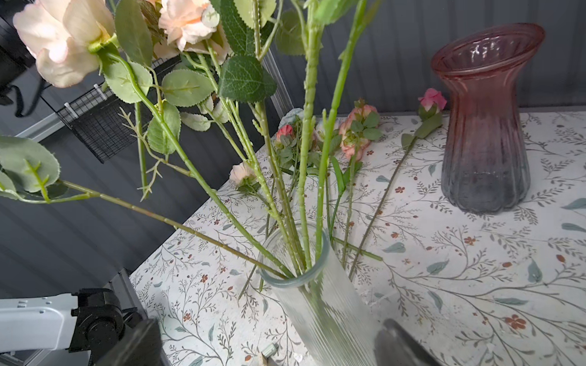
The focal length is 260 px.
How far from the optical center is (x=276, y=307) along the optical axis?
0.42m

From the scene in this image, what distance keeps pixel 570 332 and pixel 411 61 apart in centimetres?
53.5

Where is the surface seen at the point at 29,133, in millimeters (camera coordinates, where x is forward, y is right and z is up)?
(504, -566, 100)

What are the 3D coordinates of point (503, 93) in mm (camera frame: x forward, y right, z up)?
(312, 230, 93)

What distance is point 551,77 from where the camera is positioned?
0.51 m

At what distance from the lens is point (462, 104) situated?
1.107 feet

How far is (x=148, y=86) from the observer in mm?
218

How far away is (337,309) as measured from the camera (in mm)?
232

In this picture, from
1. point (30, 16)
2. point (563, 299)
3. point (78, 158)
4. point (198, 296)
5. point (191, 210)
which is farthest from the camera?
point (191, 210)

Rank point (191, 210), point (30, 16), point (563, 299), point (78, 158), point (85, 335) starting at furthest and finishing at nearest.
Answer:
point (191, 210)
point (78, 158)
point (85, 335)
point (563, 299)
point (30, 16)

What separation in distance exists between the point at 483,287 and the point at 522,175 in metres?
0.15

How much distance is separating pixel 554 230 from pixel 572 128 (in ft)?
0.67

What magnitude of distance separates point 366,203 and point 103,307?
474mm

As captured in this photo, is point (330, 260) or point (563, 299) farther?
point (563, 299)

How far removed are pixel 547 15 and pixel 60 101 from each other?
3.076ft

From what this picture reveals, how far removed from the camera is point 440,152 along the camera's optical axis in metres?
0.54

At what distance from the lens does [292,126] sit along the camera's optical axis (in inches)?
30.38

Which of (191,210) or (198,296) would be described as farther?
(191,210)

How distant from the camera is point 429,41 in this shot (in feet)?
1.93

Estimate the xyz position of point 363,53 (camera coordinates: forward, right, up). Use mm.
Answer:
(693, 176, 312)

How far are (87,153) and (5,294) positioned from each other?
34.5 cm

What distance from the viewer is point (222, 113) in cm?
25.4

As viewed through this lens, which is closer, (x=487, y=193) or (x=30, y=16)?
(x=30, y=16)
